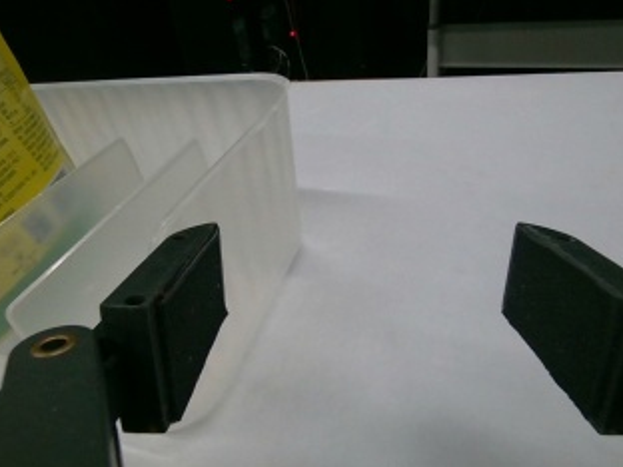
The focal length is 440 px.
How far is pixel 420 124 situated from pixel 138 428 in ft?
1.026

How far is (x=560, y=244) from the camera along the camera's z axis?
0.280ft

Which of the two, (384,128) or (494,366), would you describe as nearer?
(494,366)

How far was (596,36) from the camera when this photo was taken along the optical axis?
134.9cm

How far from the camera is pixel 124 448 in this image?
168mm

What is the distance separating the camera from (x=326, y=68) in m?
1.792

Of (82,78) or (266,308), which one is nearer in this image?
(266,308)

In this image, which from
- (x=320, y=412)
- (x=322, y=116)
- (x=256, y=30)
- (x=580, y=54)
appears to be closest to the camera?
(x=320, y=412)

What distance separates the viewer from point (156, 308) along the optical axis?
0.230ft

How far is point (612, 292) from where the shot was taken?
6.8cm

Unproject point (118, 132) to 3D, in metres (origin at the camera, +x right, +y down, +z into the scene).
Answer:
(-0.112, -0.059, 0.255)

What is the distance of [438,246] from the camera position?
228mm

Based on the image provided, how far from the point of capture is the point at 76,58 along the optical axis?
54.89 inches

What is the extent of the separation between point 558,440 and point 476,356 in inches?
1.59

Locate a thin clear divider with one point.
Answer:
(84,236)

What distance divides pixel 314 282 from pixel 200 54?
1422 mm

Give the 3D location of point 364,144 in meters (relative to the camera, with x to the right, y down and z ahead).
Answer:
(0.040, -0.067, 0.328)

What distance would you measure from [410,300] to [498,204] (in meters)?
0.089
